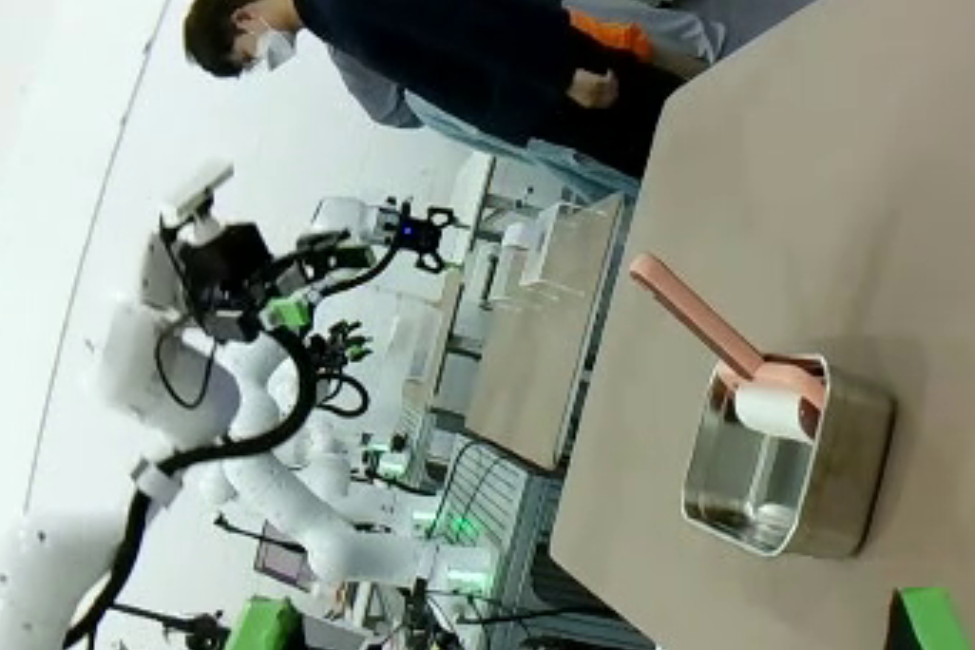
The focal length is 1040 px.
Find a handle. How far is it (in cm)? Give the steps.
Pixel: (679, 300)
Edges: (635, 259), (757, 370)
Span in the image = √((757 − 635)² + (370 − 259)²) = 165 px
Real span ≈ 10.7 cm
Depth = focal length × real span / span in the image = 1040 × 10.7 / 165 = 67.4 cm
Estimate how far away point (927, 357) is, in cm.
60.0
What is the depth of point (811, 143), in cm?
83.4
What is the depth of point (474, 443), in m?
2.786
